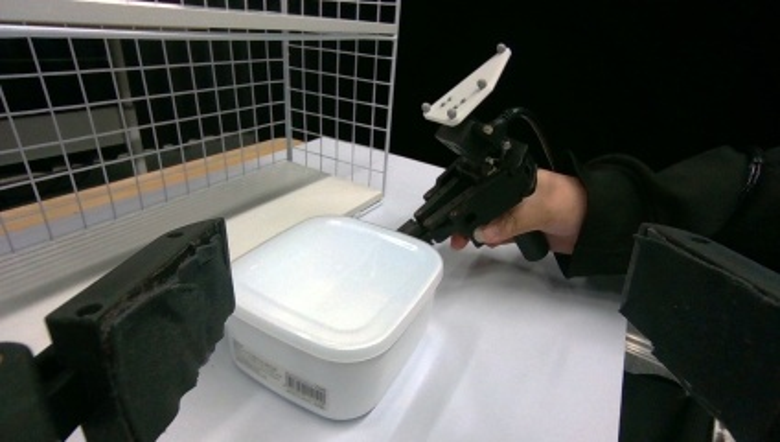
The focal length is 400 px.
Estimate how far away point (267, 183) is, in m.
0.481
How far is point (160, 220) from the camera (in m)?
0.381
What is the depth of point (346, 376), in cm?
20.3
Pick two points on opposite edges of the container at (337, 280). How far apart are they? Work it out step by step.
True span ≈ 12.8 cm
Edge pixels: (294, 400), (354, 220)
Span in the image = √((354 - 294)² + (400 - 220)²) = 190 px
